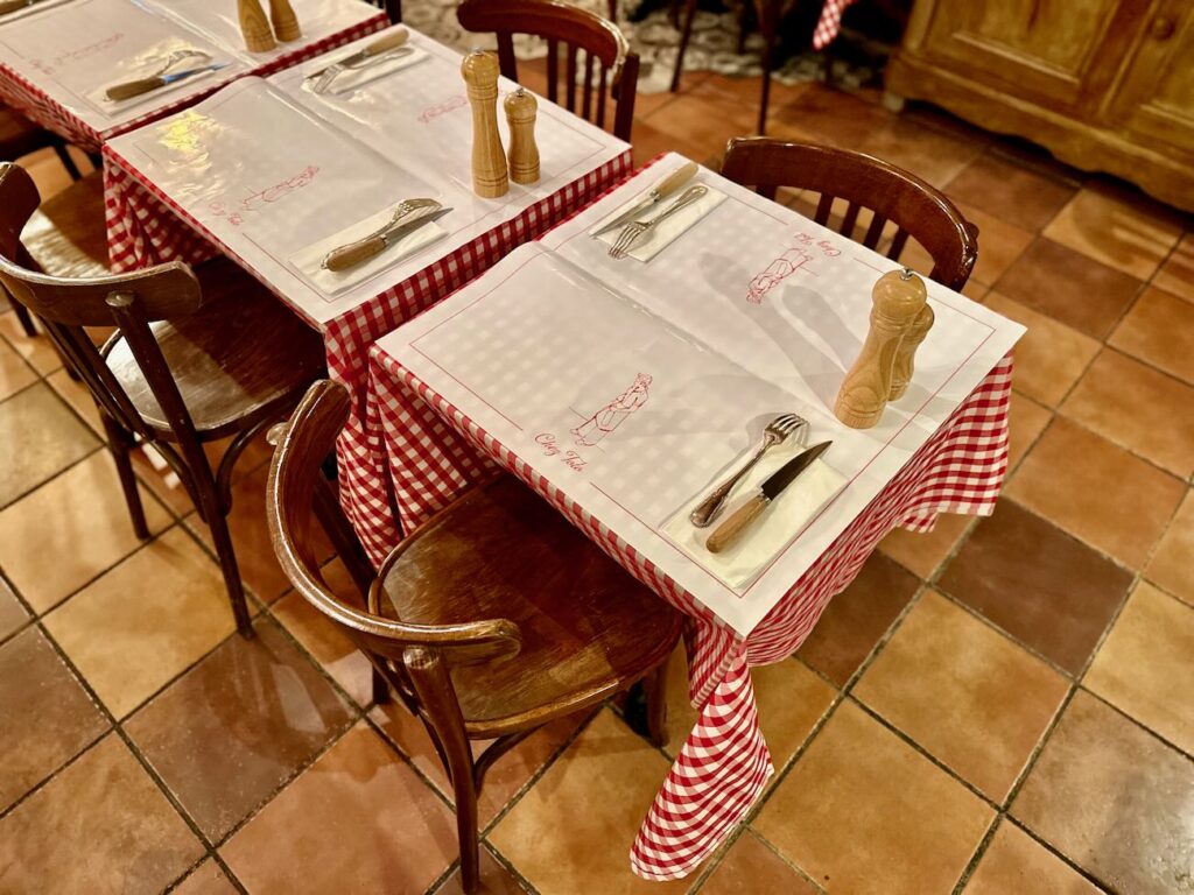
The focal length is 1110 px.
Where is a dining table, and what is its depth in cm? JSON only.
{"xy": [688, 423], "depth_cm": 134.0}
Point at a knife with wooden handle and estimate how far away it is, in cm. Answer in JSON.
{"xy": [761, 498], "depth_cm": 124.7}
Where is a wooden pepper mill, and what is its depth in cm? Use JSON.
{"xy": [880, 349], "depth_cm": 125.3}
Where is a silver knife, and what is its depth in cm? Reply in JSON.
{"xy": [377, 242], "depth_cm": 151.8}
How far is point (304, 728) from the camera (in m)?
1.82
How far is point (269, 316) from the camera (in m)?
1.84
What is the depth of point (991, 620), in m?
1.97
